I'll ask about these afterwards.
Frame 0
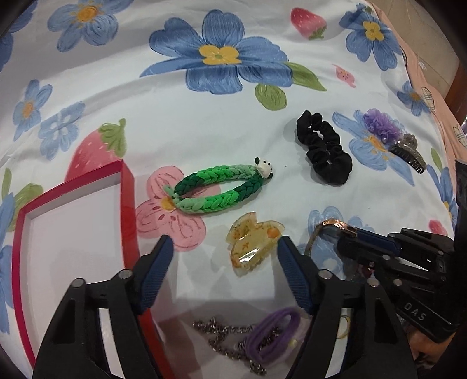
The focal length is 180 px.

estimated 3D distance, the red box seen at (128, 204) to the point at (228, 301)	11.4 cm
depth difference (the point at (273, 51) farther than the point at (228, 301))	16.8 cm
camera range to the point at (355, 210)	14.9 cm
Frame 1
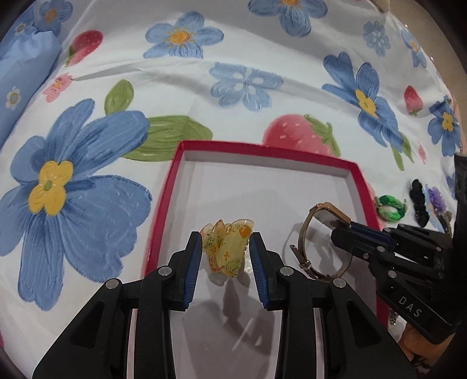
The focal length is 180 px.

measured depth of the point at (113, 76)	21.1 cm
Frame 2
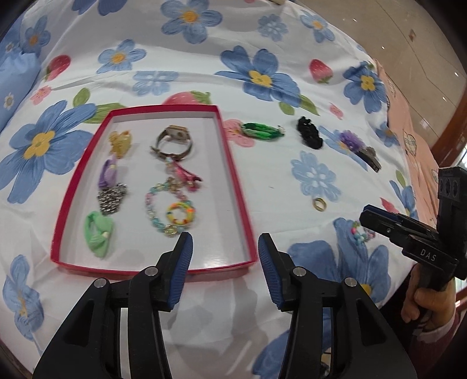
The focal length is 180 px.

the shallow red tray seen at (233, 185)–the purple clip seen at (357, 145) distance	41.9 cm
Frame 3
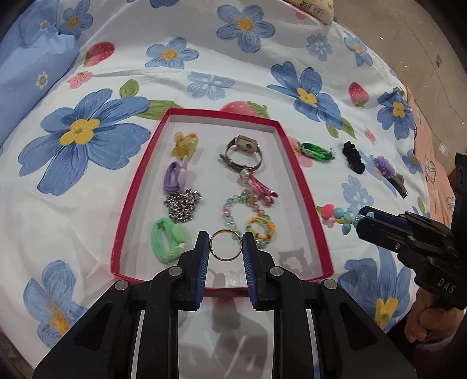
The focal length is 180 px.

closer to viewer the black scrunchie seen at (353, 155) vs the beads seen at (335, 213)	the beads
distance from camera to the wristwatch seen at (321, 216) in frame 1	14.0 cm
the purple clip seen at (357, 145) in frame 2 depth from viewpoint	39.4 cm
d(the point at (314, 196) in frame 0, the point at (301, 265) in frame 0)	9.0 cm
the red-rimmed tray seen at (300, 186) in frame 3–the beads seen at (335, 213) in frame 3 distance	11.4 cm
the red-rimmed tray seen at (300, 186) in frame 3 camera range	23.4 cm
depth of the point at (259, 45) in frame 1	25.1 cm
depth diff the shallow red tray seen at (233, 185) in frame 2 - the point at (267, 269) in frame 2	12.8 cm
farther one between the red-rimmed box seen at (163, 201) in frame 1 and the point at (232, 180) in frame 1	the point at (232, 180) in frame 1
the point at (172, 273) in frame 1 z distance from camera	7.7 cm
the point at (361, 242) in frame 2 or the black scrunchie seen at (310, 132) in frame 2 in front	the point at (361, 242) in frame 2
